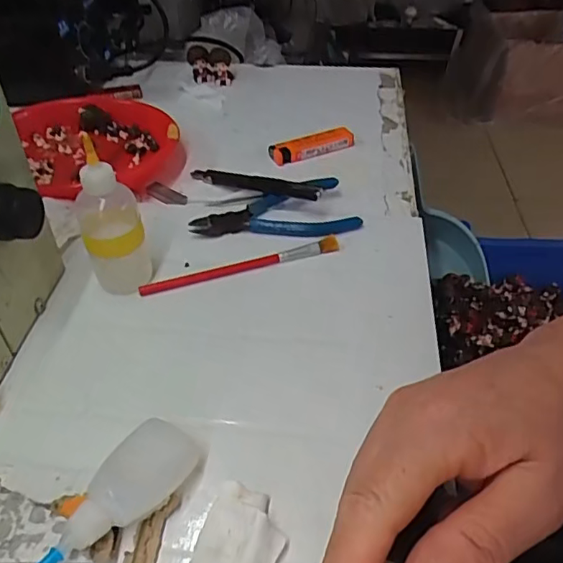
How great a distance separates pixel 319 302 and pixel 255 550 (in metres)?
0.165

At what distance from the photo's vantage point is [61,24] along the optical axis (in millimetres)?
537

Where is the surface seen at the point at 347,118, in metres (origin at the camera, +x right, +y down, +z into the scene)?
(0.065, -0.161, 0.555)

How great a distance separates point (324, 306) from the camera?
36.8cm

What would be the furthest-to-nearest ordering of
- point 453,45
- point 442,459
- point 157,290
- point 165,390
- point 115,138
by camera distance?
point 453,45 → point 115,138 → point 157,290 → point 165,390 → point 442,459

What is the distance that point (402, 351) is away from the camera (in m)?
0.340

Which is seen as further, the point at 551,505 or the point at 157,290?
the point at 157,290

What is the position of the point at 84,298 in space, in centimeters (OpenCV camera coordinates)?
(-13.1, 1.1, 37.2)

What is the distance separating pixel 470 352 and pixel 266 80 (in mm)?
425

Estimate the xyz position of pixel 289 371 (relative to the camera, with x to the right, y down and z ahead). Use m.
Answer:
(0.005, 0.054, 0.335)

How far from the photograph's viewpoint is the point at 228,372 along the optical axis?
13.16 inches

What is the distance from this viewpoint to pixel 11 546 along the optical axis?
250 mm

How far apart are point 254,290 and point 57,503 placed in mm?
173

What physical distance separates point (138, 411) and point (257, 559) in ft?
0.353

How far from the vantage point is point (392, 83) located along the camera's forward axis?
0.614 metres

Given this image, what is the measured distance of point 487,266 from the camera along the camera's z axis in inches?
34.77

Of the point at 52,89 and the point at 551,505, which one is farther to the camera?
the point at 52,89

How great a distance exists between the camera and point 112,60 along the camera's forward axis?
2.152 ft

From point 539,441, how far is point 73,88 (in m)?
0.542

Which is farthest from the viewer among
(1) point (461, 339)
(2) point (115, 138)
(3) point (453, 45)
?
(3) point (453, 45)

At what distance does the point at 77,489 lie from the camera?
0.277 metres

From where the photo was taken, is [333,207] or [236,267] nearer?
[236,267]

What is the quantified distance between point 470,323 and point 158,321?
548 mm
